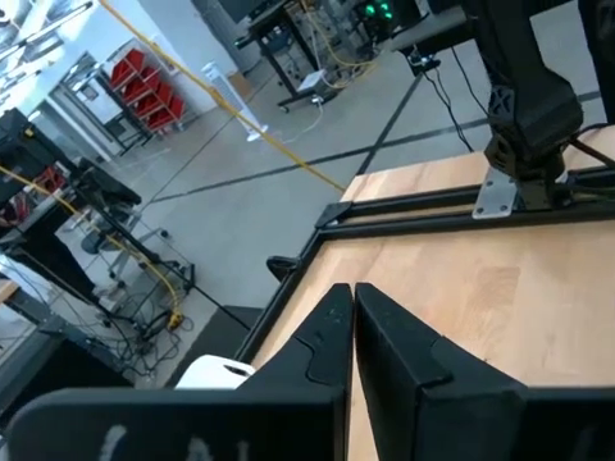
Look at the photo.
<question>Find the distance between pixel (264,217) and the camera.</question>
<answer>Pixel (264,217) sits about 3.07 m away.</answer>
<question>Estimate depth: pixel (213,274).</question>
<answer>Depth: 2.84 m.</answer>
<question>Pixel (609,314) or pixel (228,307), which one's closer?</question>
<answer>Pixel (609,314) is closest.</answer>
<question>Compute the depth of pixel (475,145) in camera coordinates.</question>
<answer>Roughly 2.19 m from the viewpoint.</answer>
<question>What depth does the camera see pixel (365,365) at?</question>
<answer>0.09 m, roughly.</answer>
